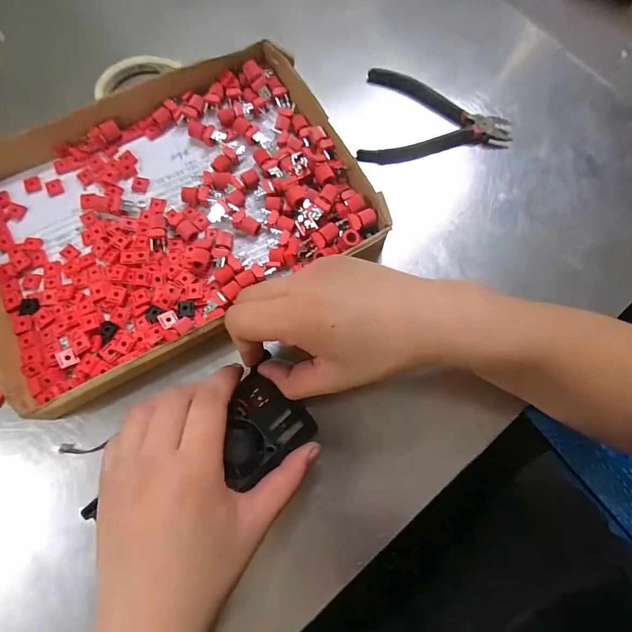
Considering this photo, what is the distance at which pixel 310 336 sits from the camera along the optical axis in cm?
22.6

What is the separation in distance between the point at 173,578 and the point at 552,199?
1.377 feet

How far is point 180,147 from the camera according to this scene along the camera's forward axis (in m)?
0.367

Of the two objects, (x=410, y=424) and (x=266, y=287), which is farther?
(x=410, y=424)

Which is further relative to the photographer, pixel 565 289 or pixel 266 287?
pixel 565 289

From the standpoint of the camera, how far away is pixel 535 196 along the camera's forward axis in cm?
37.0

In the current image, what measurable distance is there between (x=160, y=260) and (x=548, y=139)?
1.277ft

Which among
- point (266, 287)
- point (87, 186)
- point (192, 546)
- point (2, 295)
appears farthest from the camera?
point (87, 186)

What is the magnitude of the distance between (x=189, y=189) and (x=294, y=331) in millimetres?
196

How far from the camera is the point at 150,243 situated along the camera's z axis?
0.332 metres

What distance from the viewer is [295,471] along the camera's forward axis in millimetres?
258

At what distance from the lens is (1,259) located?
337mm

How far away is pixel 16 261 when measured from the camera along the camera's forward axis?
329 mm

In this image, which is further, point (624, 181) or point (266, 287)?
point (624, 181)

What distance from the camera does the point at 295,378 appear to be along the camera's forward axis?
25.5 cm

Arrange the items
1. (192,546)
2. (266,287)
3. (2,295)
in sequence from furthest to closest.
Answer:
(2,295) > (266,287) > (192,546)

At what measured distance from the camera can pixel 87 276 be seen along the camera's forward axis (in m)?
0.329

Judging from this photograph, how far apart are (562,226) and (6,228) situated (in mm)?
493

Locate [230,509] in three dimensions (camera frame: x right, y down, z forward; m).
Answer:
(-0.049, 0.112, 0.227)

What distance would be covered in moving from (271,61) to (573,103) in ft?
1.018

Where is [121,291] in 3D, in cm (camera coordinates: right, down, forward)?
(-15.9, -2.0, 32.0)

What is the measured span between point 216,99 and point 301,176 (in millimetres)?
121

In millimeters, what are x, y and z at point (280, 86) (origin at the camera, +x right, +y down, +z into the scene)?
(-35, -221, 378)
